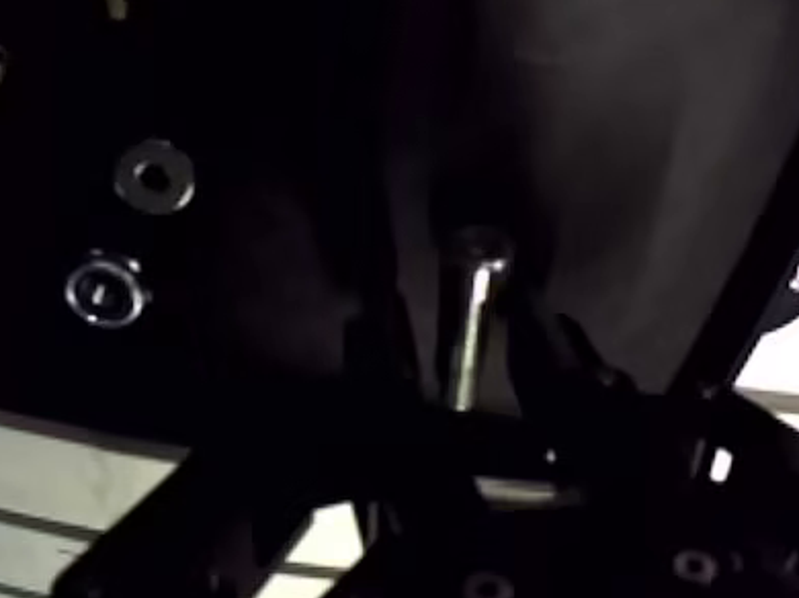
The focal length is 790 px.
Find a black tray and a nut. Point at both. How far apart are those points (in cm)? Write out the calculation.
Black tray: pixel (646, 121), depth: about 15.8 cm
Nut: pixel (154, 177), depth: about 16.5 cm
Gap in the image plane: about 10.6 cm
Depth gap = 16.5 - 15.8 = 0.7 cm
Straight-line distance = sqrt(gap in the image plane^2 + depth gap^2) = sqrt(10.6^2 + 0.7^2) = 10.6 cm
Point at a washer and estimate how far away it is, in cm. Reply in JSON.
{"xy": [103, 289], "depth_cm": 17.5}
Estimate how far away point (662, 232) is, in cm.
17.3
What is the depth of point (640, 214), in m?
0.170
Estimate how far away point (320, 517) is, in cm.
23.4
